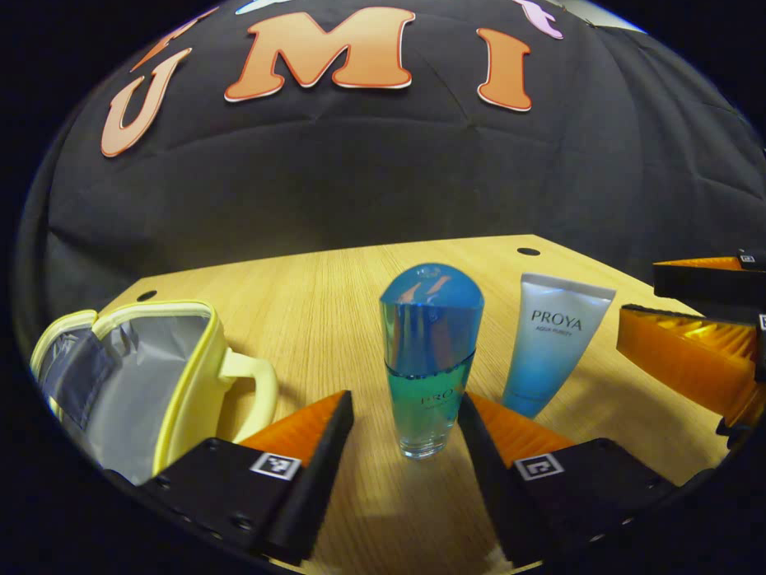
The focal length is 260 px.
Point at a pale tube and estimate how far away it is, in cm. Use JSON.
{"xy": [562, 304], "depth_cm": 12.1}
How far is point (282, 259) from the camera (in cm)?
55.0
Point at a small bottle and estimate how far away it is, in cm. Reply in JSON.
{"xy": [431, 300], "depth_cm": 8.3}
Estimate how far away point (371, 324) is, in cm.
30.3
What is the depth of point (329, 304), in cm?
34.9
